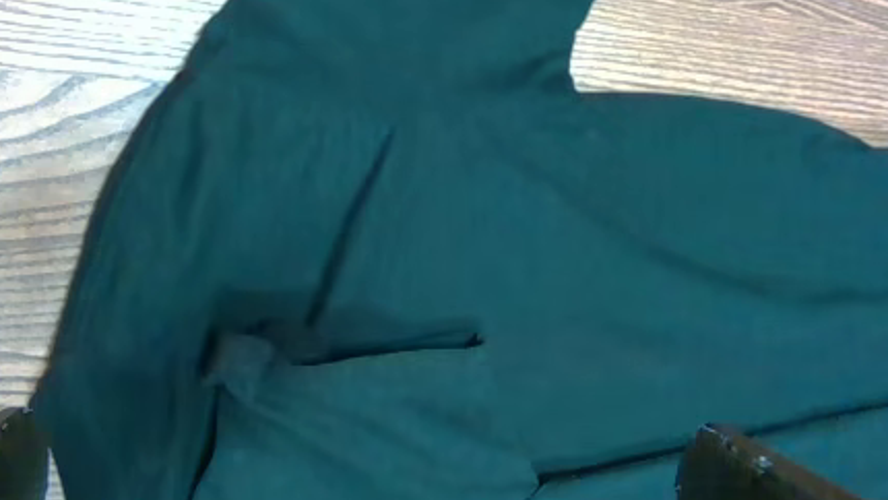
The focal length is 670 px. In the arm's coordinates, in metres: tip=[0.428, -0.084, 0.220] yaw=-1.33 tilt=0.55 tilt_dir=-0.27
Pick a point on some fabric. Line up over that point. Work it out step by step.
Fabric: at (703, 263)
Going straight down, the gripper lands at: (226, 289)
Gap right in the image ≈ 0.270 m
Gap up in the image ≈ 0.009 m
Image right, in the arm's axes = (cos(yaw), sin(yaw)) = (cos(-1.33), sin(-1.33)) = (0.238, -0.971)
Image up, in the arm's axes = (-sin(yaw), cos(yaw)) = (0.971, 0.238)
Move = gap right × image right + gap up × image up = 0.270 × (0.238, -0.971) + 0.009 × (0.971, 0.238) = (0.073, -0.260) m
Goal = tip + move = (0.428, -0.084) + (0.073, -0.260) = (0.501, -0.344) m
Distance to move = √(0.073² + (-0.260)²) = 0.270 m
Lined up already (within 0.02 m)? 0.270 ≥ 0.02, so no
